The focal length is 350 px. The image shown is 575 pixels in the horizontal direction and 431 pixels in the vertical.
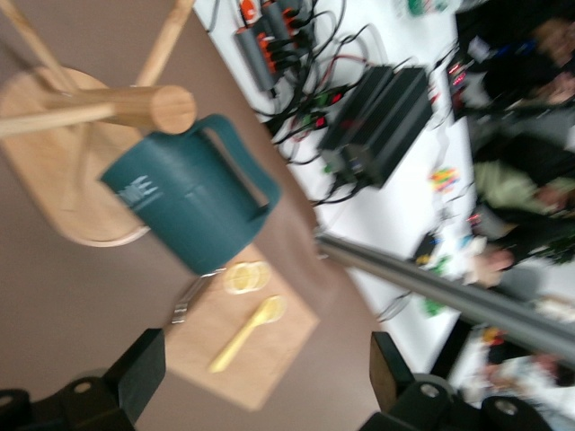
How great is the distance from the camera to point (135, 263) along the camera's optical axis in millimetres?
491

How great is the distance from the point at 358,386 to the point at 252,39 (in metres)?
1.047

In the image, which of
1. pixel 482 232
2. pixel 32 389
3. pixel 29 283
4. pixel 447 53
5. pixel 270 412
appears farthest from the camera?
pixel 482 232

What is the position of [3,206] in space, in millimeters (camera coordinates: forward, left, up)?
(371, 309, 13)

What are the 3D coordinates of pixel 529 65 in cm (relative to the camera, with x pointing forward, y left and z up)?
(127.4, -88.3, 57.0)

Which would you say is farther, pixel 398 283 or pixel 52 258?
pixel 398 283

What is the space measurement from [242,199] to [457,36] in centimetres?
105.7

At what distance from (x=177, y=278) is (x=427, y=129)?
0.834 m

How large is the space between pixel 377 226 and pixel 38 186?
78.1 centimetres

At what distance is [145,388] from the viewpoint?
0.431 feet

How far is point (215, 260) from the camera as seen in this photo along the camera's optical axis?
0.797ft

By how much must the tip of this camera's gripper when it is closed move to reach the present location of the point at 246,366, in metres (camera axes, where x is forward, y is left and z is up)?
(0.523, 0.076, -0.230)

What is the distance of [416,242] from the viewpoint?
1.159 meters

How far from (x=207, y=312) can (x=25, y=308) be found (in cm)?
25.1

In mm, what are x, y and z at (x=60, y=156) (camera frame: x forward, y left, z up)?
(388, 258, 71)

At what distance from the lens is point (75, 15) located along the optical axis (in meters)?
0.375

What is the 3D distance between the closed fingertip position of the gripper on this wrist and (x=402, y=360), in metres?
0.066

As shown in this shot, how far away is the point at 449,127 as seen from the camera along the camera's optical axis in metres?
1.122

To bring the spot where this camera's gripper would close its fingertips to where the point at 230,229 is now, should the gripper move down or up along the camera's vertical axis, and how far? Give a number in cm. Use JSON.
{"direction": "up", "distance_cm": 5.5}

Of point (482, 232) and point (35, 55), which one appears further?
point (482, 232)

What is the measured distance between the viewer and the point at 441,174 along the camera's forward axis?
1103 millimetres

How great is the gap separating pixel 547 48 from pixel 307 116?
115.9 centimetres

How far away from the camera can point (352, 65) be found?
2.363ft

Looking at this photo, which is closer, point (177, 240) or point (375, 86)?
point (177, 240)

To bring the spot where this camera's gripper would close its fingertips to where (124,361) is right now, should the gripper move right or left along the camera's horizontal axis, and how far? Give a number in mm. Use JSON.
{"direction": "left", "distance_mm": 49}

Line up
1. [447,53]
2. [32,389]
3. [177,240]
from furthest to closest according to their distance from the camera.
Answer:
[447,53] → [32,389] → [177,240]

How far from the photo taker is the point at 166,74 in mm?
456
